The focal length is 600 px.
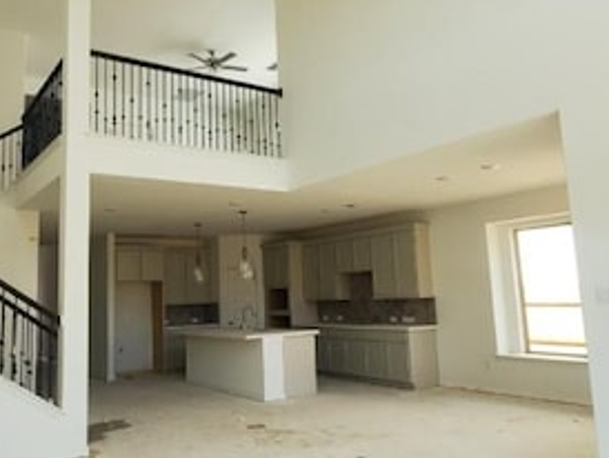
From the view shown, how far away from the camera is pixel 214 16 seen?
8532 mm

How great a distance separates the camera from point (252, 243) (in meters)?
10.9

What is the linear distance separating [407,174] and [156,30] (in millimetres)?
4745

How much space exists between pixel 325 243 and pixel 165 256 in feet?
9.97

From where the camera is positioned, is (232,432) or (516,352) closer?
(232,432)

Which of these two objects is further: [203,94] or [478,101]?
[203,94]

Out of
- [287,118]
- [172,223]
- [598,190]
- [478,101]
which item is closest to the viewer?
[598,190]

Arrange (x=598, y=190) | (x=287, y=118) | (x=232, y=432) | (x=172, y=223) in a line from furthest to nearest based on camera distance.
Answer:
(x=172, y=223) > (x=287, y=118) > (x=232, y=432) > (x=598, y=190)

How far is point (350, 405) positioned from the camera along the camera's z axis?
718 centimetres

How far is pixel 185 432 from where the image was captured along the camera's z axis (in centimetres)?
586

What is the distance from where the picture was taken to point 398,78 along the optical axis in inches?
223

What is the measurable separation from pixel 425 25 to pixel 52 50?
20.9 feet

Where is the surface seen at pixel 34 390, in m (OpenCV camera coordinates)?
(-2.42, 1.42, 5.22)

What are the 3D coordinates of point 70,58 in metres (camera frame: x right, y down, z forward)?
(-2.13, -1.54, 5.19)

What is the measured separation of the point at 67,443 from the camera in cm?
489

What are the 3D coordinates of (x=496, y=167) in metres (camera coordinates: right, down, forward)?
(1.92, -0.64, 6.22)

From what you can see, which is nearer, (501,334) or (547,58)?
(547,58)

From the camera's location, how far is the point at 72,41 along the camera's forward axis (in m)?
5.25

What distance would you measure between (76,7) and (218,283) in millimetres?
6522

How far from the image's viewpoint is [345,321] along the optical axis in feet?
33.2

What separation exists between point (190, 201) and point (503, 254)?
4.12 metres

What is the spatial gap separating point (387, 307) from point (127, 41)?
5.80 m

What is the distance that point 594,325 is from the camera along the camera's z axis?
13.5 ft
